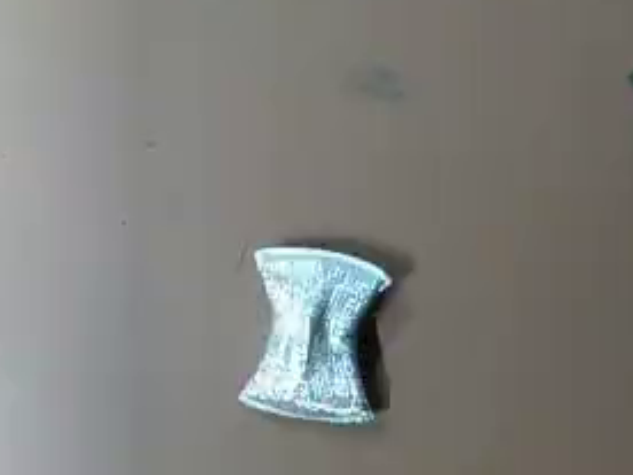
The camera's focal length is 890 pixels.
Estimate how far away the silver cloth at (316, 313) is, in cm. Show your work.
True size: about 11.9 cm
Edges: (302, 419), (325, 250)
Size in the image = sqrt((325 - 302)^2 + (419 - 250)^2) = 171 px
Depth = focal length * true size / size in the image = 890 * 11.9 / 171 = 61.9 cm
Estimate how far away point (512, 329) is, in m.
0.626
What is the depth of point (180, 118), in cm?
61.3
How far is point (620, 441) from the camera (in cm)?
63.4
